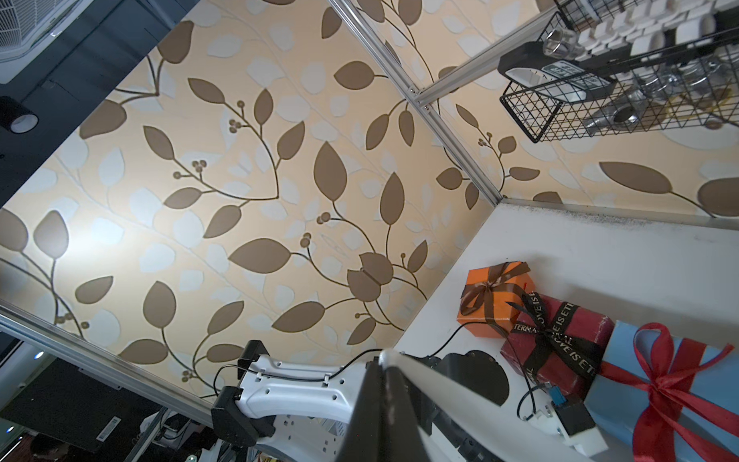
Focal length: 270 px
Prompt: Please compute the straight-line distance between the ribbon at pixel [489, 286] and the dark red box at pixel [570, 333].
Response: 7.4 inches

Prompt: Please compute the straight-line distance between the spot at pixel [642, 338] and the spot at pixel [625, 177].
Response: 11.8 inches

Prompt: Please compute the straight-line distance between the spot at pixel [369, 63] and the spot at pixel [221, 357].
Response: 36.3 inches

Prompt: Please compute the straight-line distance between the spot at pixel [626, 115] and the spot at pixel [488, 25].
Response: 12.8 inches

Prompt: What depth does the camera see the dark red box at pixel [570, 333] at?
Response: 16.9 inches

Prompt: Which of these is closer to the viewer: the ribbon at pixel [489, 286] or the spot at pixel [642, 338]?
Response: the spot at pixel [642, 338]

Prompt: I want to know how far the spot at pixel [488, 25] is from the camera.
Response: 19.0 inches

